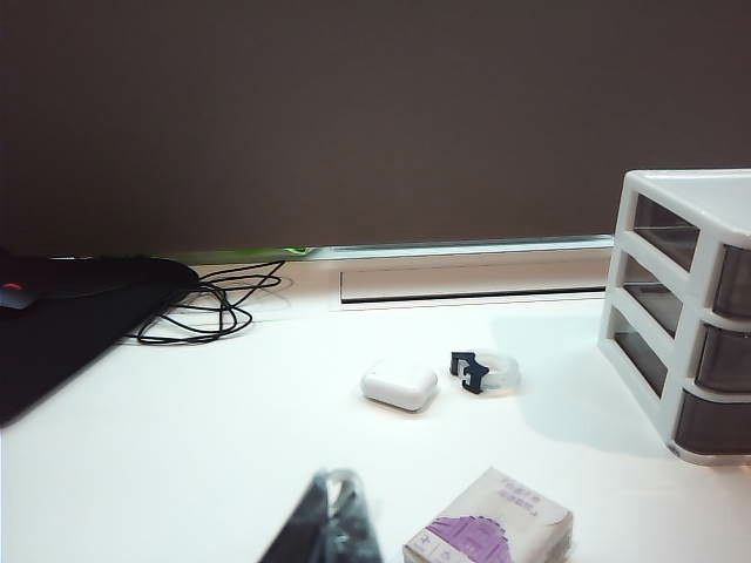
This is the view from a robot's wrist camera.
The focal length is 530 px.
Right now, the small white case at column 399, row 385 is 31.7 centimetres from the gripper tips.
